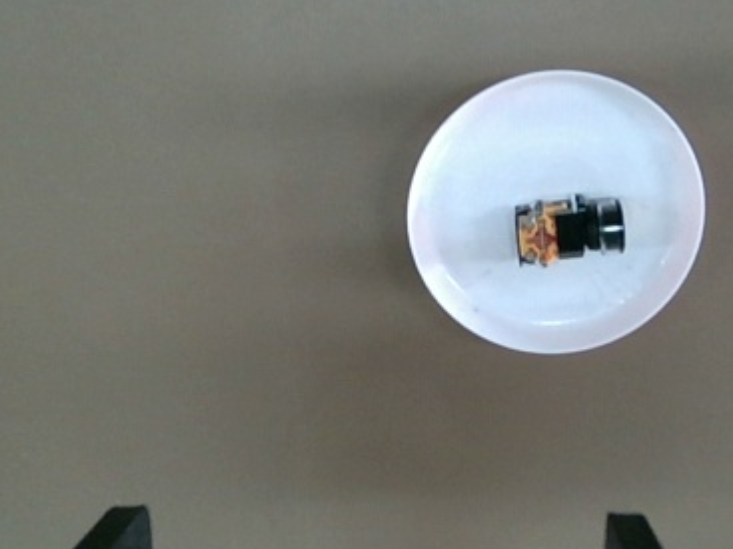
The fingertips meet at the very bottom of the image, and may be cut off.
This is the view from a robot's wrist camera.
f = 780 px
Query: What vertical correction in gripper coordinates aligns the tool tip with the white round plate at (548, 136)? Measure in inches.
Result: You'd move 3.7 inches up.
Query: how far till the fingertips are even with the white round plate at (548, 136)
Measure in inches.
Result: That'd be 12.9 inches.
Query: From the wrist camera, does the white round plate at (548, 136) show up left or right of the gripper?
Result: Right, no doubt.
